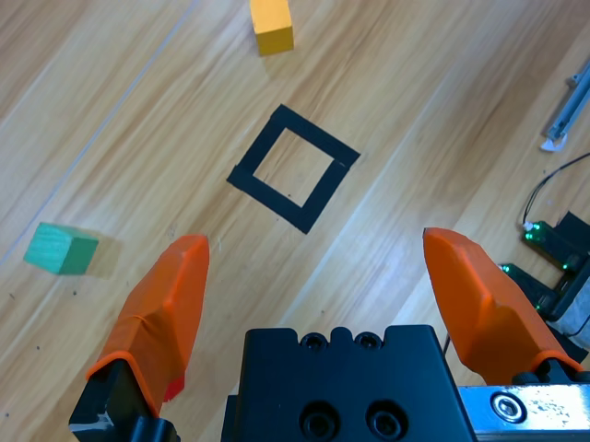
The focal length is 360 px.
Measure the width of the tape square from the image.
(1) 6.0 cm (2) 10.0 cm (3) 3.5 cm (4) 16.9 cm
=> 2
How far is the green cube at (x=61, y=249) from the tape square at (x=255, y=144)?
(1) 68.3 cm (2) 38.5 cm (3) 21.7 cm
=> 3
